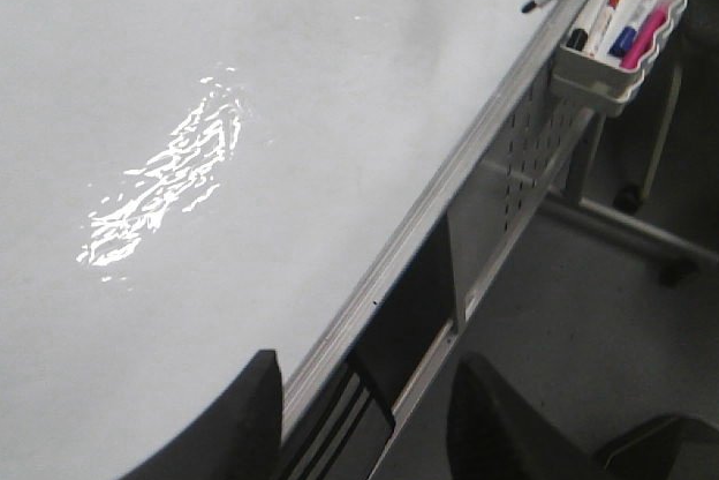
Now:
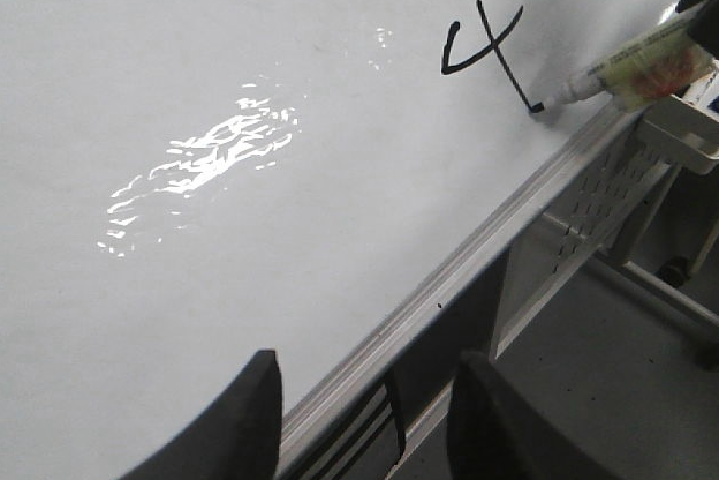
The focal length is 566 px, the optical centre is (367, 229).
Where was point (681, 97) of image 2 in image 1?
[580, 50]
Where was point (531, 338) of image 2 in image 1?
[505, 290]
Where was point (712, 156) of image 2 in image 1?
[619, 99]
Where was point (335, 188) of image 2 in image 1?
[257, 220]
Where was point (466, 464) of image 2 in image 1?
on the gripper
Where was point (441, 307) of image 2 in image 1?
[377, 304]
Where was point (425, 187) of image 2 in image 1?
[341, 200]
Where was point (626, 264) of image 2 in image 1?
[580, 202]
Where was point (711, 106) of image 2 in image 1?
[610, 52]
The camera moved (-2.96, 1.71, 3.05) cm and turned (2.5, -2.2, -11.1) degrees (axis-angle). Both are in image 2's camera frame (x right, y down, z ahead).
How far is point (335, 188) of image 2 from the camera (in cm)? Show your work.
Match in image 1: (257, 220)
Lens distortion: small
Corrected for the turn = (257, 220) rotated by (-2.5, 2.2, 11.1) degrees = (281, 226)
Parallax in x = 281 - 335 = -54 px
Pixels from centre = 281 - 367 = -86 px
Depth = (focal length * move right - pixels from centre * move ahead) / parallax = (566 * (-2.96) - (-86) * 3.05) / (-54) = (-1675.36 - (-262.3)) / (-54) = -1413.06 / (-54) = 26.2 cm
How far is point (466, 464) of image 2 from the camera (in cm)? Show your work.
Match in image 1: it moves with the camera, so can't triangulate
Estimated depth: about 9.8 cm
